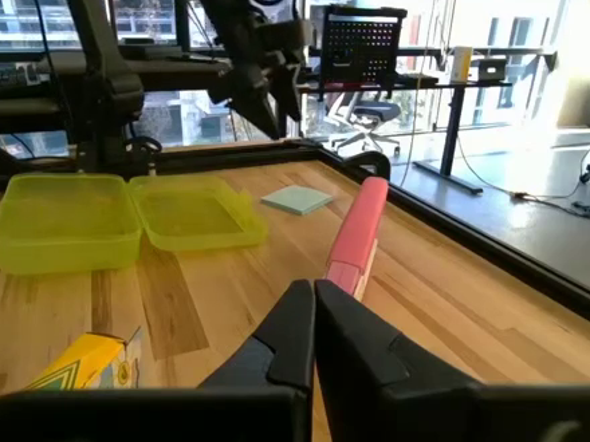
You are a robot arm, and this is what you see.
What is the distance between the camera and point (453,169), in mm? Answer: 3525 mm.
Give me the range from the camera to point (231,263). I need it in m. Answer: 0.463 m.
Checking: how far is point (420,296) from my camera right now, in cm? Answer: 42.1 cm.
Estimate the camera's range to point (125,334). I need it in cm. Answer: 35.2 cm.
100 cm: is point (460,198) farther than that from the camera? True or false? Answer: True.
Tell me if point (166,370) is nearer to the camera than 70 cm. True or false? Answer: True.
